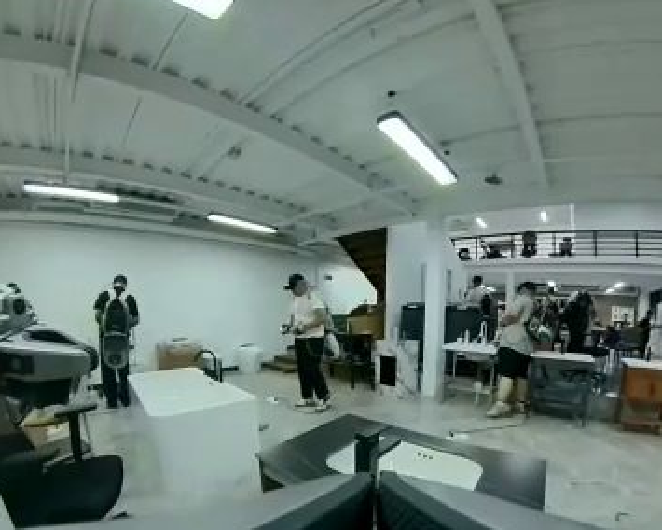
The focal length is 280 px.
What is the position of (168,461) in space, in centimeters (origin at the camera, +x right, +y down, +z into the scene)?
(-106.7, 113.3, 138.8)

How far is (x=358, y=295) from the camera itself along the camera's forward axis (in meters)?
5.54

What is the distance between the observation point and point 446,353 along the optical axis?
354.3cm

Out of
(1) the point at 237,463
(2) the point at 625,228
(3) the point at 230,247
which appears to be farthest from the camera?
(3) the point at 230,247

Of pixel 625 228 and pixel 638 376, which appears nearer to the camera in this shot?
pixel 638 376

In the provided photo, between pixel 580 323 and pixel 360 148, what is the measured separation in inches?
146.47

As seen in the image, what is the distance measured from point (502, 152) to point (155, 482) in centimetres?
406.9

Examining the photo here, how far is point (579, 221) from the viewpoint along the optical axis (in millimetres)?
3240

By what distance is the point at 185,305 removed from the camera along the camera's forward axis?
4601mm

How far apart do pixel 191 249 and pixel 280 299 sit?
1.97 meters

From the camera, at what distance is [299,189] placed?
393.7 cm

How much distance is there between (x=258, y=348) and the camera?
4.93m

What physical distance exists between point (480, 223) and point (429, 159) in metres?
2.60

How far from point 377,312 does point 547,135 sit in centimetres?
323.9

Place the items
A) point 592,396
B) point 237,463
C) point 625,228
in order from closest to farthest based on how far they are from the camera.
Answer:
point 237,463, point 592,396, point 625,228

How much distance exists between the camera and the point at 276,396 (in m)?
3.57

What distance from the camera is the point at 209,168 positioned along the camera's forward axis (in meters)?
3.33

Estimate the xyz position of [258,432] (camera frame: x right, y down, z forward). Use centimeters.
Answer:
(-57.7, 118.4, 182.3)

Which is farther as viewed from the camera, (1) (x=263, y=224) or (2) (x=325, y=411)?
(1) (x=263, y=224)

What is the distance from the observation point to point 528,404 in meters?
2.59

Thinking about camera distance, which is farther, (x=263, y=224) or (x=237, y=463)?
(x=263, y=224)

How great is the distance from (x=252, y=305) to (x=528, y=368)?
4.77 metres

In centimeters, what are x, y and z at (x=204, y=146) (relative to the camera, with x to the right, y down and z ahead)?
(-131.0, -124.4, 288.2)
